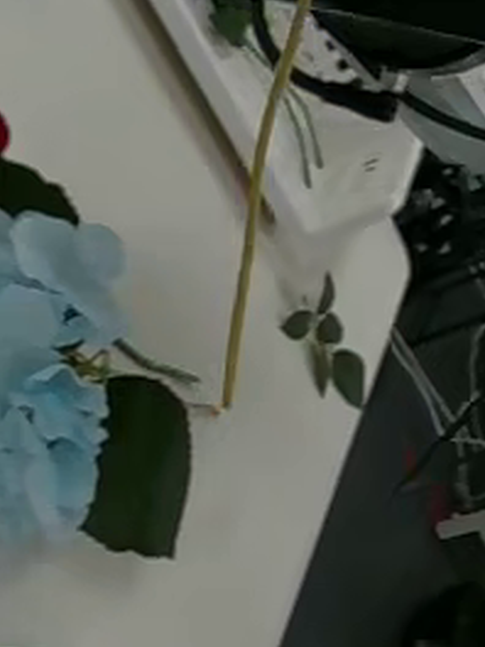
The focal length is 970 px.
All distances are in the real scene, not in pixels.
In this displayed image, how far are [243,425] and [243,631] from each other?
0.550 feet

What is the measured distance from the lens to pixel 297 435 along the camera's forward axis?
83.4 centimetres

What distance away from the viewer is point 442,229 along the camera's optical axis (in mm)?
1372

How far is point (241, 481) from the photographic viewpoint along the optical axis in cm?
72.6

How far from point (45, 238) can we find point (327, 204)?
545mm

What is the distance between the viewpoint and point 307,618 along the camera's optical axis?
7.541 feet

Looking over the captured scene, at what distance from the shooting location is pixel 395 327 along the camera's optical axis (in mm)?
3383

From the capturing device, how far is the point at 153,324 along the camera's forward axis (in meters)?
0.698

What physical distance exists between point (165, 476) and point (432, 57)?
26.3cm

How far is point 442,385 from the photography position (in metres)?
3.531

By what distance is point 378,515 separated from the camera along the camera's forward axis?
282.1 cm

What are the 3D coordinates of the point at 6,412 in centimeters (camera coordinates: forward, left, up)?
(45.4, 11.3, -4.3)

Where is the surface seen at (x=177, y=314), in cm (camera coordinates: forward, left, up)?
(73.3, 5.0, 0.5)

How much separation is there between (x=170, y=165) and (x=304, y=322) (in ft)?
0.677

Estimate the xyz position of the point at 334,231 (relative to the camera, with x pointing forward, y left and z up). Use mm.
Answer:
(903, -84, 83)

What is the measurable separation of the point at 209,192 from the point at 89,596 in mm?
419

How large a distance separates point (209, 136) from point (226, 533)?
384 millimetres

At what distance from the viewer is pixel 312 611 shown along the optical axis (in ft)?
7.622
